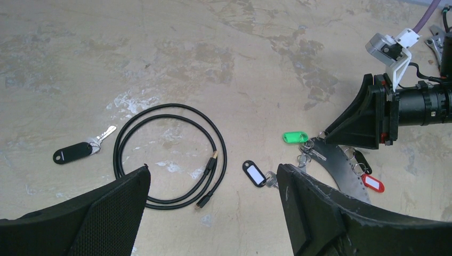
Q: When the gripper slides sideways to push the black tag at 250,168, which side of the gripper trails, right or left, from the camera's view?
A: left
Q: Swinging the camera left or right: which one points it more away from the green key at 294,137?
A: left
